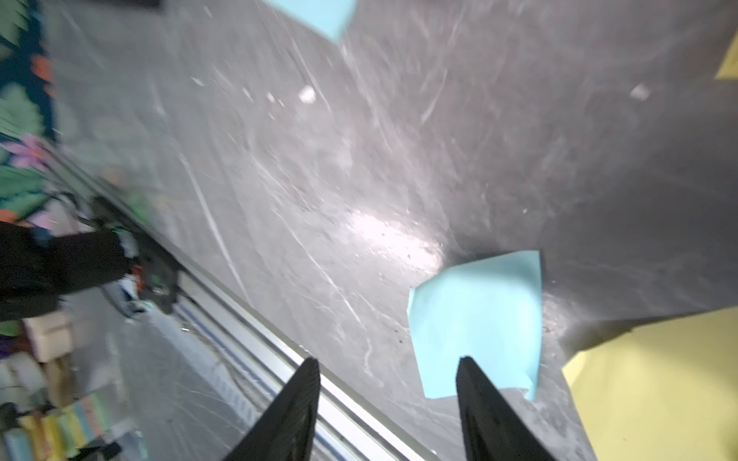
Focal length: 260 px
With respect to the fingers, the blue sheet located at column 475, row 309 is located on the right.
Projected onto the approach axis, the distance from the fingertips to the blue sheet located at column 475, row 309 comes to 46mm.
